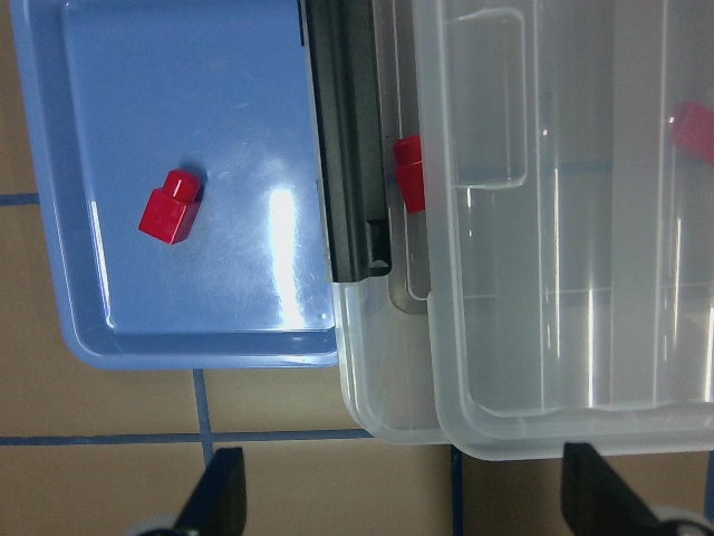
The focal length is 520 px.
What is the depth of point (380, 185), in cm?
27.0
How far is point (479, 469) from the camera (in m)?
0.493
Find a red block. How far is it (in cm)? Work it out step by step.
Location: (172, 207)
Edge pixels: (160, 239), (185, 172)
Span in pixels = sqrt((185 - 160)**2 + (239 - 172)**2) = 72 px
True span ~ 5.8 cm
Distance from the camera = focal length * true span / span in pixels = 520 * 5.8 / 72 = 41.9 cm
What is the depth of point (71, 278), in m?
0.443
